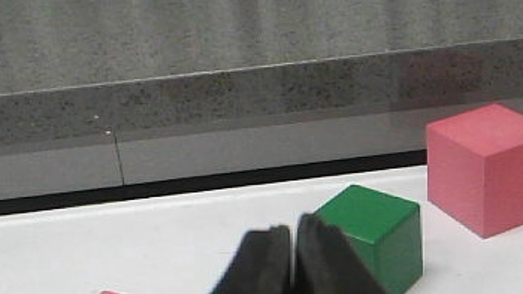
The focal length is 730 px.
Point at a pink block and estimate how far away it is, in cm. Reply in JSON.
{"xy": [490, 154], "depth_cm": 44.9}
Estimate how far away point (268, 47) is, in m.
0.565
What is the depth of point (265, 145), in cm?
56.3
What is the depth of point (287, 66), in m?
0.525
